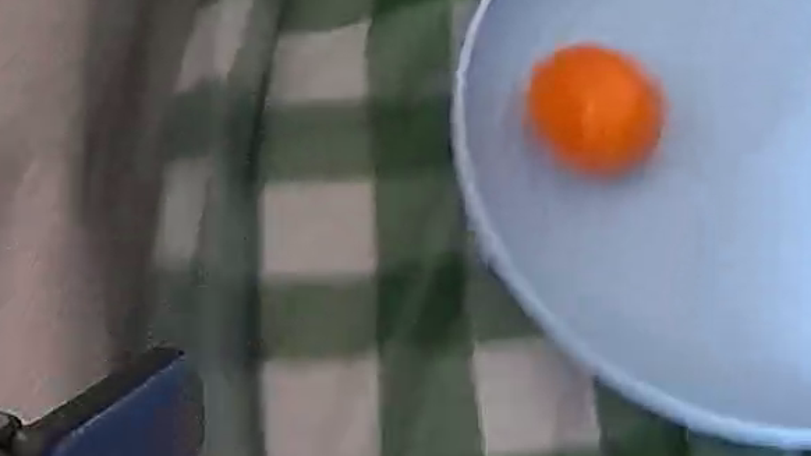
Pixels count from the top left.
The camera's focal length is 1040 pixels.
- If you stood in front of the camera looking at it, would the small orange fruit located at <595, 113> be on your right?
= no
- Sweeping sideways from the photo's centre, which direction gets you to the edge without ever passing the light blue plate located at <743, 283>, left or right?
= left
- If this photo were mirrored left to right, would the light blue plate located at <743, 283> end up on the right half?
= no
